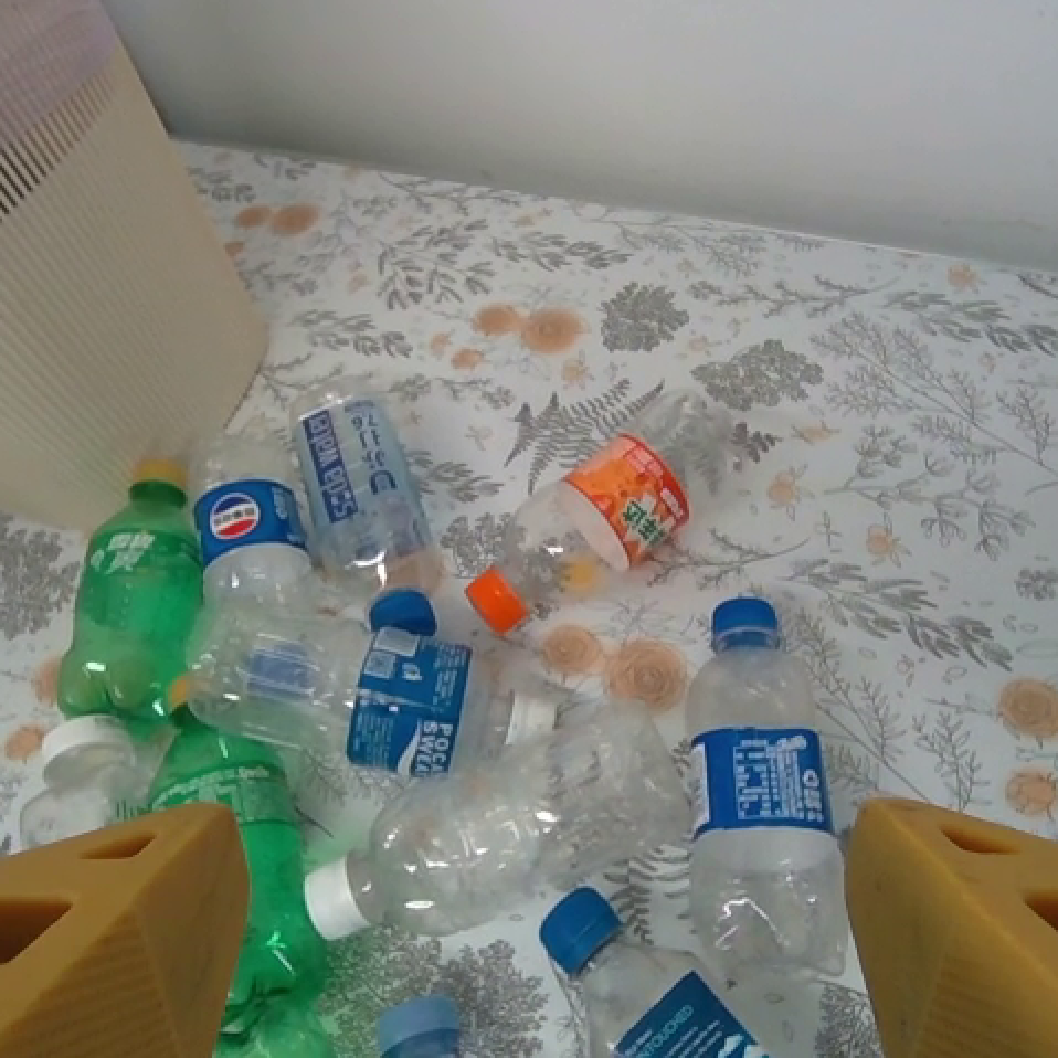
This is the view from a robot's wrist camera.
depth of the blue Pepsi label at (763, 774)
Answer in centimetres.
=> 34.0
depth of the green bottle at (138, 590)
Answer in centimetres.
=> 45.1
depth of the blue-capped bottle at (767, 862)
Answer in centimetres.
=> 32.1
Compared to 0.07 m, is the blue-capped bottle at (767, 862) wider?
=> No
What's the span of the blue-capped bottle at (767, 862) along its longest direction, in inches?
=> 6.1
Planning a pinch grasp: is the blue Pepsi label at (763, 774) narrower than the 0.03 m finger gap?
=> No
